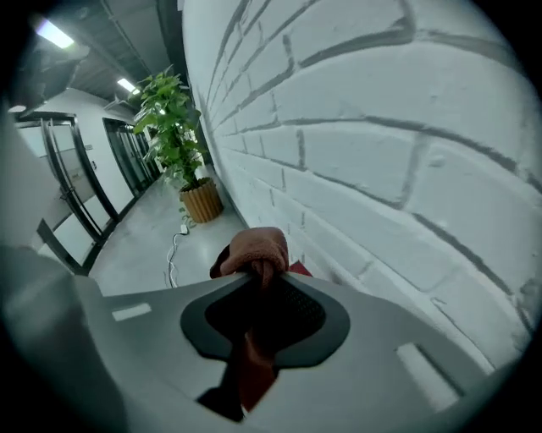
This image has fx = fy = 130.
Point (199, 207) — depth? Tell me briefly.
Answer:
Maybe 114.6 cm.
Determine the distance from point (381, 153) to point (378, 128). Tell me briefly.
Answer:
Just about 1.8 cm.
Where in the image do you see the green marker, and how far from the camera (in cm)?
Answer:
I'd need a view that shows the green marker, and this one doesn't.
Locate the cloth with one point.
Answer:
(257, 248)
